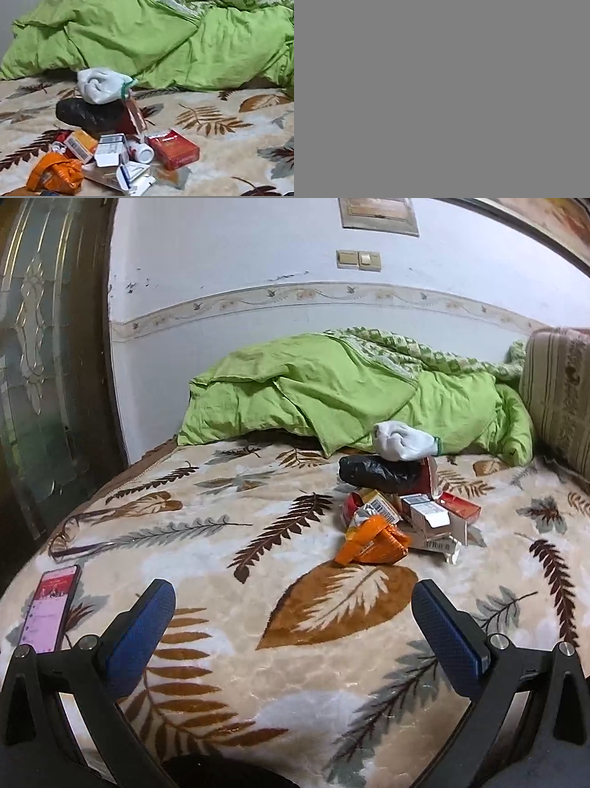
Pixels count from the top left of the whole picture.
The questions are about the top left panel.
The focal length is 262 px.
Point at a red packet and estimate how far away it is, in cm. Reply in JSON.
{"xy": [175, 150], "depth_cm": 40.0}
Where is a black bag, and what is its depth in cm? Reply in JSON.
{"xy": [89, 115], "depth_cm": 37.3}
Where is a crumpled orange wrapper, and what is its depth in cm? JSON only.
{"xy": [56, 173], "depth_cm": 30.4}
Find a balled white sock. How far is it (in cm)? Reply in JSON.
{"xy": [101, 84], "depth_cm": 36.4}
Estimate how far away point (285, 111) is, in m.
0.564
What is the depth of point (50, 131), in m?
0.478
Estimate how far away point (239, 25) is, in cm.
74.1
